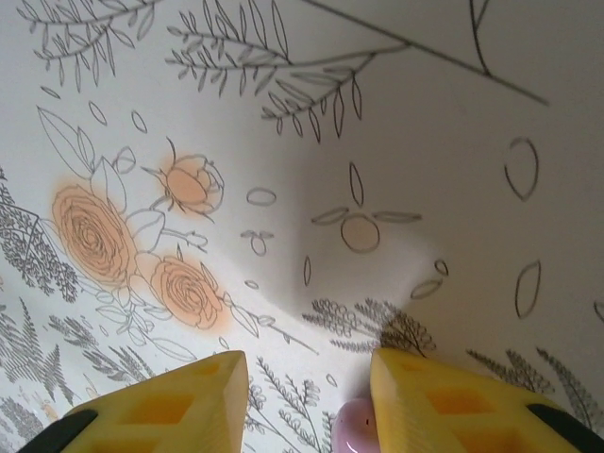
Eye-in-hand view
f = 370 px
**Question:** What left-right and up-down translation of the end effector aligns it with the pinkish-purple earbud at pixel (351, 427), leaving depth alone? Use m. A rough figure will do. Reply in plain English.
**Answer:** Depth aside, aligning with the pinkish-purple earbud at pixel (351, 427) needs a move of 0.01 metres to the right and 0.02 metres down.

**Question:** please estimate depth for the pinkish-purple earbud at pixel (351, 427)
Use m. A rough figure will do. Reply in plain English.
**Answer:** The estimated depth of the pinkish-purple earbud at pixel (351, 427) from the camera is 0.10 metres.

